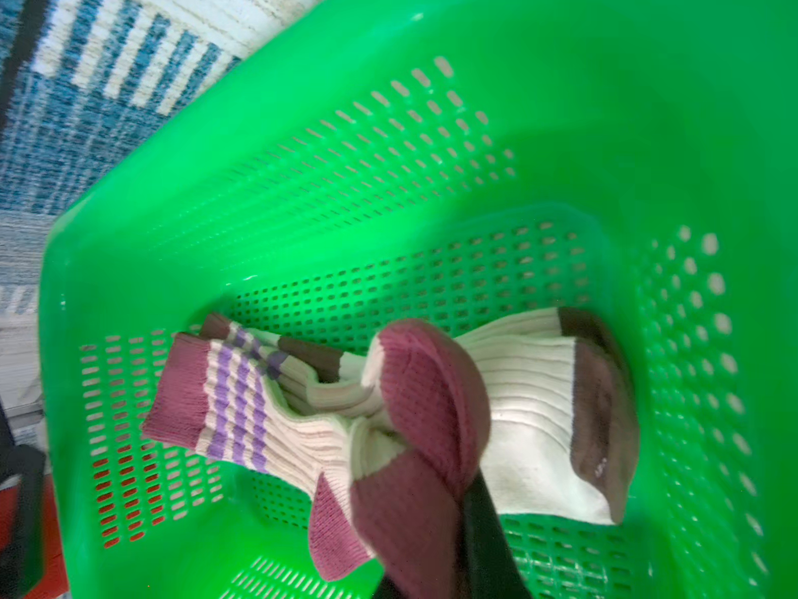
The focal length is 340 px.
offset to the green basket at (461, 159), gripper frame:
right: 0cm, up: 7cm, forward: 9cm
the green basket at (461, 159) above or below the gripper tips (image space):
above
